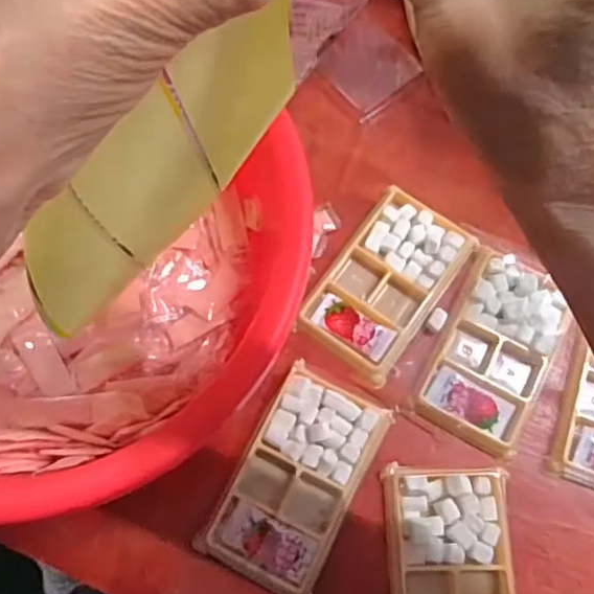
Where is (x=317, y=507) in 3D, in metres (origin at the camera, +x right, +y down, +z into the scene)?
(0.013, 0.136, 0.407)

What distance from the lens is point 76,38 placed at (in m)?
0.119

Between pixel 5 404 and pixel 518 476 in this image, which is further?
pixel 518 476

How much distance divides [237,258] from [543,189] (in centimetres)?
27.8

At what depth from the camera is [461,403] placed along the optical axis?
1.399 ft

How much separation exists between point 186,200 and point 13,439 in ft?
0.715

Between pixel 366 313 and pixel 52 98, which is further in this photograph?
pixel 366 313

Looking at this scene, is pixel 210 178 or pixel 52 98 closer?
pixel 52 98

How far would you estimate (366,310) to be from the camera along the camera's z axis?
0.449 meters

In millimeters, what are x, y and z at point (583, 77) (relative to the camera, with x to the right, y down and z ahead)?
(60, -46, 134)

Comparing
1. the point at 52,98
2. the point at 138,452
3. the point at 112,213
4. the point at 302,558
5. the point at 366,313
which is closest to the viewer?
the point at 52,98

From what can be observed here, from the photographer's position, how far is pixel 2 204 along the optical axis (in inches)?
5.07

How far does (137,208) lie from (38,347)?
0.671 ft

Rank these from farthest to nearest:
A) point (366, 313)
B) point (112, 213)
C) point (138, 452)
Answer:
point (366, 313) → point (138, 452) → point (112, 213)

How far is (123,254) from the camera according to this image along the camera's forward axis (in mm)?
221

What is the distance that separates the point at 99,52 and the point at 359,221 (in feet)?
1.194

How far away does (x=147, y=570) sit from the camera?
39.5cm

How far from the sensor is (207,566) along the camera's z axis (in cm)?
40.3

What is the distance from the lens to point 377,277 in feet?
1.510

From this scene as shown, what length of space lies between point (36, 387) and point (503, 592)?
12.28 inches

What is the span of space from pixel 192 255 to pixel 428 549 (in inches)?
9.38

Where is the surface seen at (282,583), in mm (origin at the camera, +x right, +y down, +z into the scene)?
(-9, 177, 389)

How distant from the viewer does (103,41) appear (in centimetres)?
12.2
